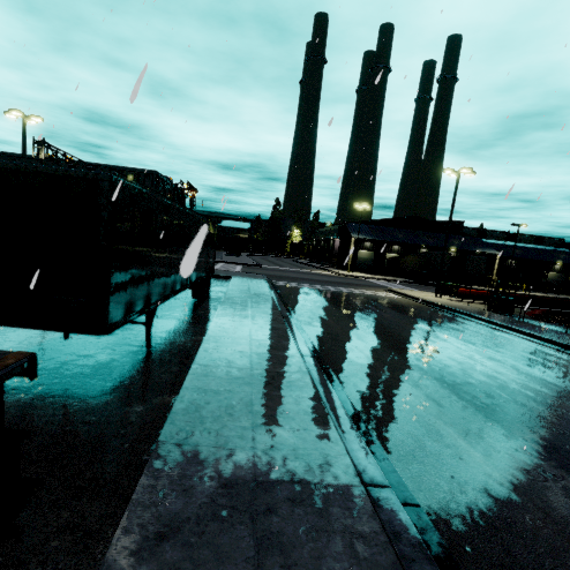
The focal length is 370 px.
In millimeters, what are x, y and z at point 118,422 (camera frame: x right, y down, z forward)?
(-2702, 2251, 5714)

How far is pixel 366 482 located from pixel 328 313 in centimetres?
1384

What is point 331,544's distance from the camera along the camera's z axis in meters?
3.23

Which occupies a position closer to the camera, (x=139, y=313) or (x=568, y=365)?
(x=139, y=313)

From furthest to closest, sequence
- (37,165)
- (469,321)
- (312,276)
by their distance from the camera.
1. (312,276)
2. (469,321)
3. (37,165)

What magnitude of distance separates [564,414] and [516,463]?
3.43 m

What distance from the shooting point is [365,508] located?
3.78m

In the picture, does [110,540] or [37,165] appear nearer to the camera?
[110,540]

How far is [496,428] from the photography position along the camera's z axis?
689cm

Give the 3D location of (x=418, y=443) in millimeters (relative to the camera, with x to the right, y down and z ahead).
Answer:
(2157, 2597, 5910)

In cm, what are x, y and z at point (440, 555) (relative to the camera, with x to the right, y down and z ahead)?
(153, 268, 351)

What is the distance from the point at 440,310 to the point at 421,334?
9.68 m

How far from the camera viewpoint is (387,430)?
622 cm

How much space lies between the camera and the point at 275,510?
3560 mm

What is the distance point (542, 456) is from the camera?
6.02m

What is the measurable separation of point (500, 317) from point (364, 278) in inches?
1126

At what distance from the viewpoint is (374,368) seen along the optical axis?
9.75 metres

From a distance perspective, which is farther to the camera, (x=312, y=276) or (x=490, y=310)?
(x=312, y=276)

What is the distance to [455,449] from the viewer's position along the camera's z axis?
5.88m

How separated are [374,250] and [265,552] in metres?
64.3

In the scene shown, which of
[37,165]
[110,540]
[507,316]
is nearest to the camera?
[110,540]

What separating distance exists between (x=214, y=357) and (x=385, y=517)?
17.5 feet

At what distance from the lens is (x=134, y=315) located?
25.6 ft
